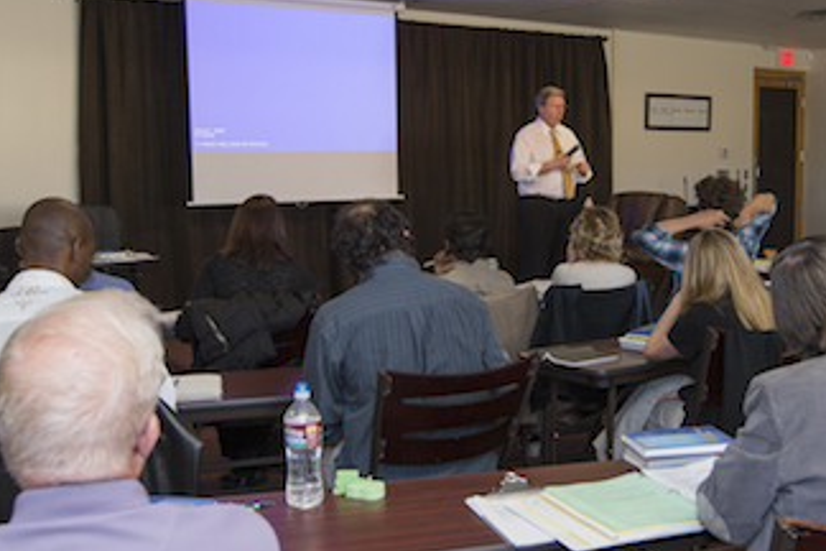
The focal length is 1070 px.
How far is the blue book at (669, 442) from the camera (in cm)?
231.4
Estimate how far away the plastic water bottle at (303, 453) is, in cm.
213.4
